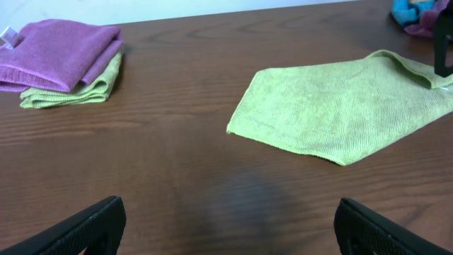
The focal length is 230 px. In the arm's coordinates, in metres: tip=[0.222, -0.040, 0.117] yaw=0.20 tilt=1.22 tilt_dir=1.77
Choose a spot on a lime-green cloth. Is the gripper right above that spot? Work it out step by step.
Lime-green cloth: at (329, 110)
Spot straight below the gripper: below the picture
Error right in the picture ≈ 0.143 m
Error up in the picture ≈ 0.200 m
Picture right, in the arm's axes = (cos(yaw), sin(yaw)) = (cos(0.20), sin(0.20)) = (0.980, 0.199)
Picture up, in the arm's axes = (-sin(yaw), cos(yaw)) = (-0.199, 0.980)
Move = error right · picture right + error up · picture up = 0.143 · (0.980, 0.199) + 0.200 · (-0.199, 0.980) = (0.100, 0.224) m
New position = tip + move = (0.222, -0.040) + (0.100, 0.224) = (0.322, 0.184) m
Length of the move = √(0.100² + 0.224²) = 0.245 m
Lined up (within 0.02 m)? 0.245 ≥ 0.02, so no
